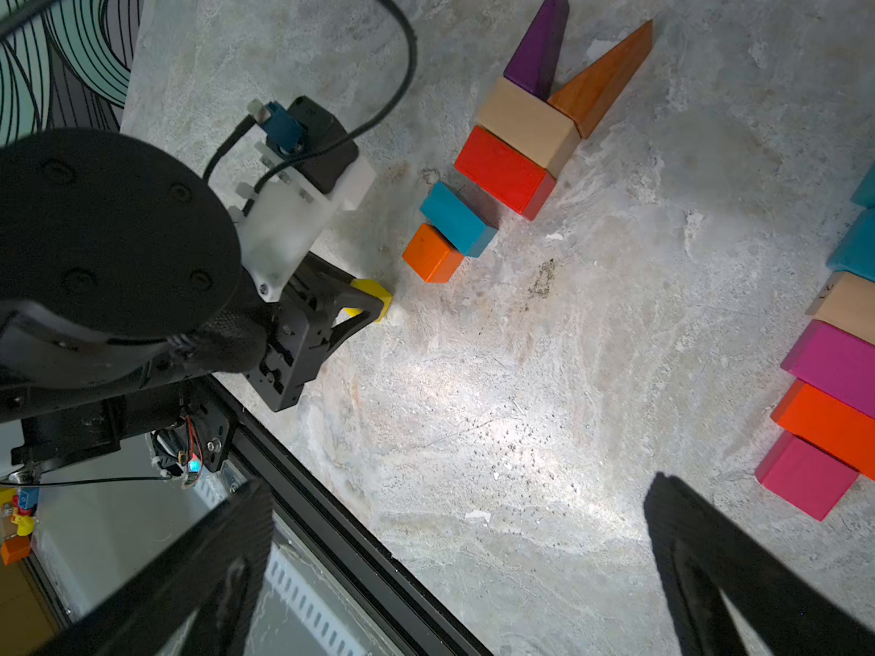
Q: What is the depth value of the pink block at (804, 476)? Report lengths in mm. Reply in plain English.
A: The range from the camera to the pink block at (804, 476) is 196mm.
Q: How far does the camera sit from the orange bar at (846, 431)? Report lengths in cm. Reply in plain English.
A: From the lens, the orange bar at (846, 431) is about 19.0cm away.
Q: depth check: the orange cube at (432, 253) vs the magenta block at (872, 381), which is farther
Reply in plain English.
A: When the orange cube at (432, 253) and the magenta block at (872, 381) are compared by camera distance, the farther is the orange cube.
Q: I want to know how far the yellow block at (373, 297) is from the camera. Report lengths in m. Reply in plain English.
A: The yellow block at (373, 297) has a depth from the camera of 0.294m.
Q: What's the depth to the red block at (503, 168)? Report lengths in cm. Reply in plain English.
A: Measured from the camera, the red block at (503, 168) is 24.7cm away.
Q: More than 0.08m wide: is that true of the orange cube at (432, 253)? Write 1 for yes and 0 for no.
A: 0
